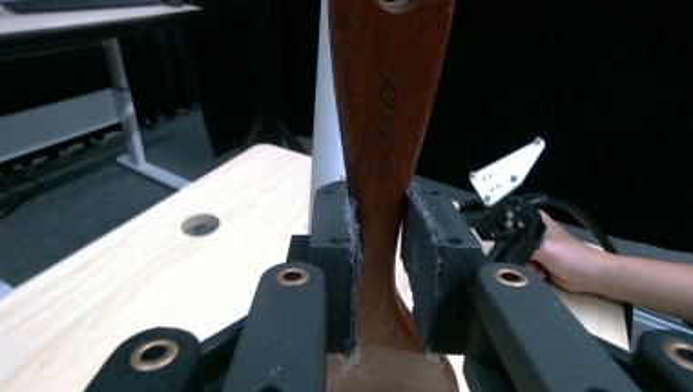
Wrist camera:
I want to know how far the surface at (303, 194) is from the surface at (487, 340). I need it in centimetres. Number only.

54.5

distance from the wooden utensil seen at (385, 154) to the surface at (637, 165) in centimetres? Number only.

137.4

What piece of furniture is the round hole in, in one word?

Table

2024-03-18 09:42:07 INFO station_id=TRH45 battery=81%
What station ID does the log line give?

TRH45

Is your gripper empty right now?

No, it's holding a wooden utensil.

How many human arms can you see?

Just one.

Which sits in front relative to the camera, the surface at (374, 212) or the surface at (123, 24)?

surface at (374, 212)

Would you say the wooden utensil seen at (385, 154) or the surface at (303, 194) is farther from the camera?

surface at (303, 194)

